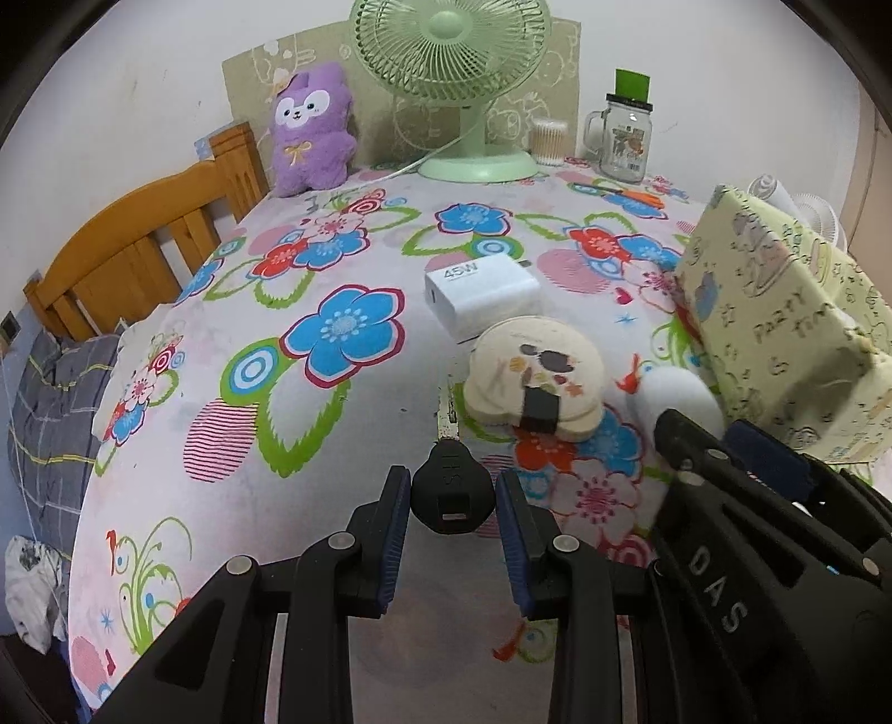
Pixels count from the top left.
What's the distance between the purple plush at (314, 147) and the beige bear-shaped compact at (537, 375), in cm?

About 45 centimetres, straight-line.

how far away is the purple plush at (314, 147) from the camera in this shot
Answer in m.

Maybe 0.36 metres.

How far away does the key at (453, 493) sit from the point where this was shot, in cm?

The camera is 12 centimetres from the key at (453, 493).

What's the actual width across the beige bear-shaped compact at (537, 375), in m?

The beige bear-shaped compact at (537, 375): about 0.07 metres.

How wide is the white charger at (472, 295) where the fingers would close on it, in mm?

It's about 64 millimetres across.

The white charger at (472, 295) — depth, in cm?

I'd estimate 18 centimetres.

